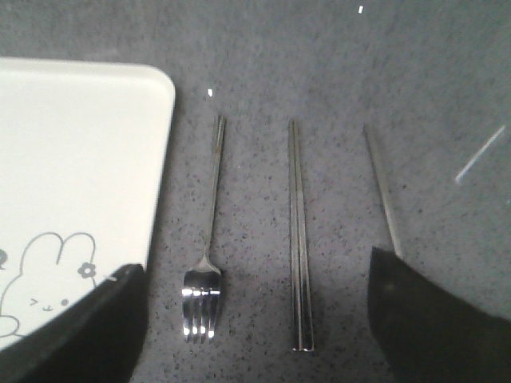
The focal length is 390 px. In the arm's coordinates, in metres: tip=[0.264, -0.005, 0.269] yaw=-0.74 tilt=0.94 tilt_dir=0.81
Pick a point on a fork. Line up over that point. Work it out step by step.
Fork: pixel (203, 278)
Going straight down, the gripper lands at: (259, 369)
Gap right in the picture ≈ -0.037 m
Gap up in the picture ≈ 0.054 m
Picture right, in the arm's axes = (cos(yaw), sin(yaw)) = (cos(-0.74), sin(-0.74)) = (0.738, -0.674)
Picture up, in the arm's axes = (-sin(yaw), cos(yaw)) = (0.674, 0.738)
Move = gap right × picture right + gap up × picture up = -0.037 × (0.738, -0.674) + 0.054 × (0.674, 0.738) = (0.009, 0.065) m
New position = tip + move = (0.264, -0.005) + (0.009, 0.065) = (0.273, 0.060) m
Length of the move = √(0.009² + 0.065²) = 0.066 m
Lined up before moving (within 0.02 m)? 0.066 ≥ 0.02, so no
